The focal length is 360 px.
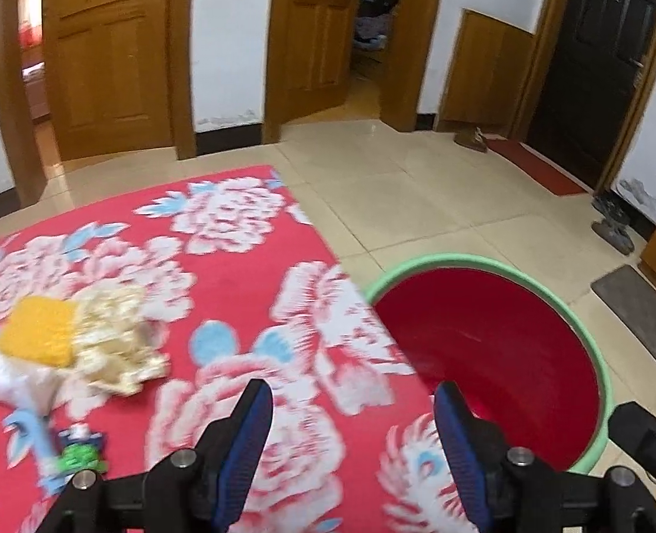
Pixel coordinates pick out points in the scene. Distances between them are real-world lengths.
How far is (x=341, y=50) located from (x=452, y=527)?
2.59 meters

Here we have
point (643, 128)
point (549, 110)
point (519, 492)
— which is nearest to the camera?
point (519, 492)

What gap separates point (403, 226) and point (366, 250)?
0.23 meters

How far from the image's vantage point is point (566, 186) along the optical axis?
1.93 m

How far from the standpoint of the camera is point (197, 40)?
1.31 m

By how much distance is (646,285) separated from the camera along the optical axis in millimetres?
1220

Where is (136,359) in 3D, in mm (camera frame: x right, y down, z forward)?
(-117, 54, 193)

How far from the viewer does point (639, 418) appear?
0.09 meters

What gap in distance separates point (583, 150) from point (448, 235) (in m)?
1.64

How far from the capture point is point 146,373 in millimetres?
192

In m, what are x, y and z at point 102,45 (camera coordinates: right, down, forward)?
(-1.166, -1.144, 1.318)

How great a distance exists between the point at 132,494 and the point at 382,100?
8.263 ft

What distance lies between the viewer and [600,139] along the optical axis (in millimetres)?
1830

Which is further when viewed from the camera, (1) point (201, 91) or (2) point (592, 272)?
(1) point (201, 91)

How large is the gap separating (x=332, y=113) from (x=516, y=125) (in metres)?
1.40

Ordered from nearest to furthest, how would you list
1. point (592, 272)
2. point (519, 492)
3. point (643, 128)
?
point (519, 492)
point (592, 272)
point (643, 128)

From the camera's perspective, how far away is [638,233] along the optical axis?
1.61 m

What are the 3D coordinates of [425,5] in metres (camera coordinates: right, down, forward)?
(0.505, -1.501, 1.613)

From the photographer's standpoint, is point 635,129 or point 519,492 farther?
point 635,129

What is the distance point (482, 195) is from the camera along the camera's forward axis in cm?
161.9

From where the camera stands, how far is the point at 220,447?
0.08 meters

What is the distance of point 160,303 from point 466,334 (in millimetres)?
319

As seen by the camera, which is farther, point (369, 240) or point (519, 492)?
point (369, 240)
